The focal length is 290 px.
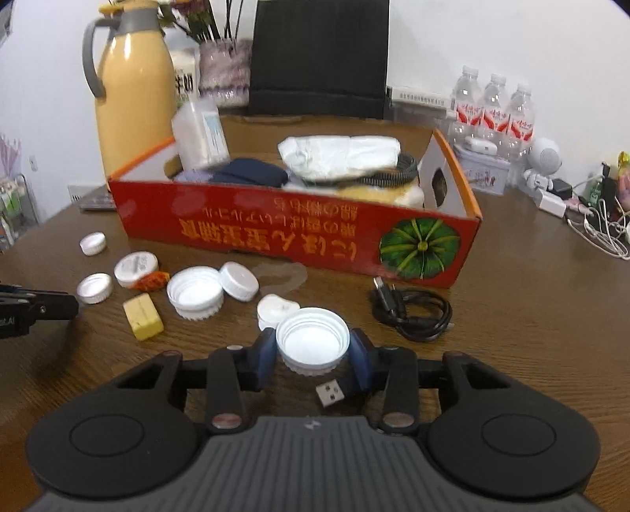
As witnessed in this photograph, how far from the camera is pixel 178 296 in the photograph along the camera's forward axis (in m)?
0.184

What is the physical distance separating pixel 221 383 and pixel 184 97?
23.21 inches

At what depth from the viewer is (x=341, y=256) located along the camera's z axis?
22.5 centimetres

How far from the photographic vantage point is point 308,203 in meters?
0.198

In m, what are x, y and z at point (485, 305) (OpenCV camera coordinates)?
(0.141, 0.034, 0.212)

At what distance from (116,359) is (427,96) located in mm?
494

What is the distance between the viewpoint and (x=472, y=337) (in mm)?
183

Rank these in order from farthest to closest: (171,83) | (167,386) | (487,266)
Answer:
(171,83)
(487,266)
(167,386)

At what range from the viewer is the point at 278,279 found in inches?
8.41

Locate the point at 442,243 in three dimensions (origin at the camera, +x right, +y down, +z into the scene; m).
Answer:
(0.091, -0.014, 0.195)

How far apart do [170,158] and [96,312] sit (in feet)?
0.695

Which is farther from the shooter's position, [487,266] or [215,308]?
[487,266]

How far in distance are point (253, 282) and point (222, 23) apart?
59.6 cm

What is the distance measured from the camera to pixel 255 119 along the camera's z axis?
15.12 inches

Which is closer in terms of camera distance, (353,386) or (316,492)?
(316,492)

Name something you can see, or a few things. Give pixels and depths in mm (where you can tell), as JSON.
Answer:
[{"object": "red cardboard box", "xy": [276, 240], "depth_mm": 229}, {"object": "coiled black cable", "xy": [414, 311]}, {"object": "bigger white ribbed cap", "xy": [312, 341], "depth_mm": 132}, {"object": "USB plug", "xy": [331, 393], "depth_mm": 143}]

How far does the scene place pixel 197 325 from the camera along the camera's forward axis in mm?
183

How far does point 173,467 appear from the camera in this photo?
0.038 m
